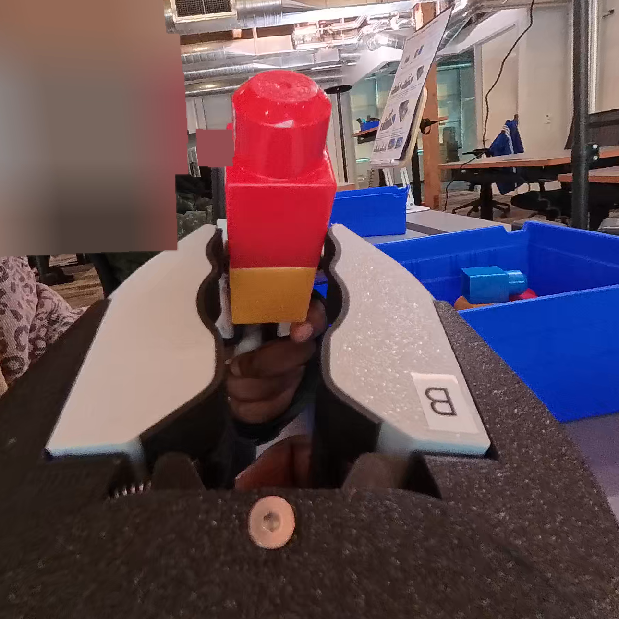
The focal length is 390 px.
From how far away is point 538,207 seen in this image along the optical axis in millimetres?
2349

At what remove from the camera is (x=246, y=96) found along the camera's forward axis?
88 millimetres

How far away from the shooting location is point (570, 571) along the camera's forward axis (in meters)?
0.058

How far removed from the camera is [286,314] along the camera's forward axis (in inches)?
5.81

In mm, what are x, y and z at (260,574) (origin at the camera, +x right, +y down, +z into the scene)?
(-6, 30, 50)

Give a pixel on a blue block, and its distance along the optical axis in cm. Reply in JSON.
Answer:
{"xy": [491, 284], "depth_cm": 41.7}

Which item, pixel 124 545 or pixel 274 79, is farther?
pixel 274 79

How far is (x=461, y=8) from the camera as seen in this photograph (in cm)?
433.2

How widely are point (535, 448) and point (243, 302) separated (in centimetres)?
9.4

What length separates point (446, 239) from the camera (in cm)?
44.7

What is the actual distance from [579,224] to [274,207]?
0.871 m

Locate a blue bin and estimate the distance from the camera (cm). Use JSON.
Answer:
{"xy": [616, 337], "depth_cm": 27.7}

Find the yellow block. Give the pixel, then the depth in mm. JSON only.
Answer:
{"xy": [272, 294], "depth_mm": 136}

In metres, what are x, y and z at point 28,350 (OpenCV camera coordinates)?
(-0.225, 0.029, 0.298)

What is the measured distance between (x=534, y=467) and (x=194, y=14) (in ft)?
16.586

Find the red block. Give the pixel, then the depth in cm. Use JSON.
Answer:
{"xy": [275, 219], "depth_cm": 10.8}

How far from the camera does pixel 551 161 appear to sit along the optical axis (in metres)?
2.086

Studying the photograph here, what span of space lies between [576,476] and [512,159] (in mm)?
3058

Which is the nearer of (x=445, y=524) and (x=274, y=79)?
(x=445, y=524)

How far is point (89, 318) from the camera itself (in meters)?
0.084
